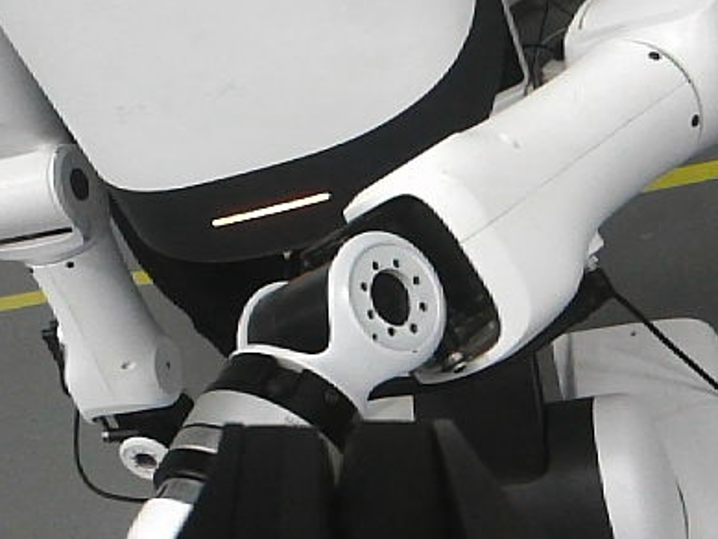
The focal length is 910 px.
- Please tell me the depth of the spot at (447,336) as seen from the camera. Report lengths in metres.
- 0.362 metres
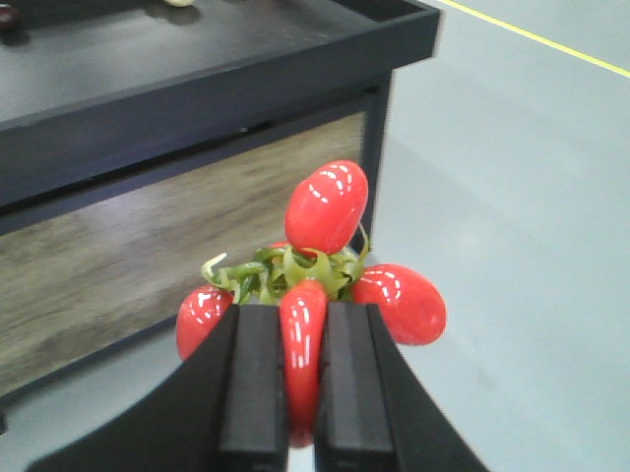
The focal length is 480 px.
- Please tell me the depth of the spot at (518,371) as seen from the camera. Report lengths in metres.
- 1.250 metres
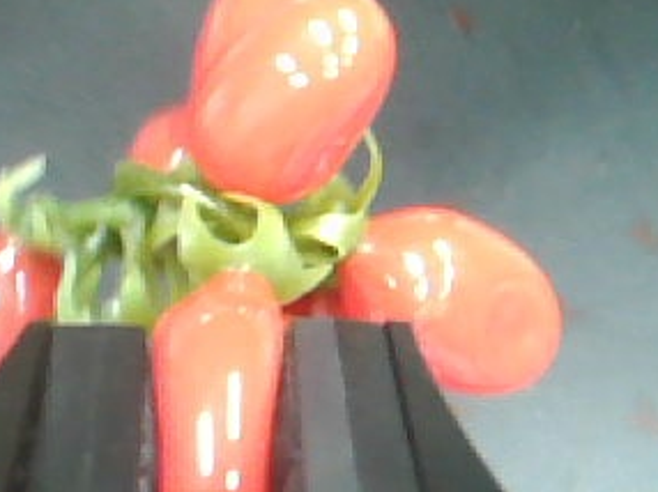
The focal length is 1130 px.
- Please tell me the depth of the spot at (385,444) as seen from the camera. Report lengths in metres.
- 0.097 metres
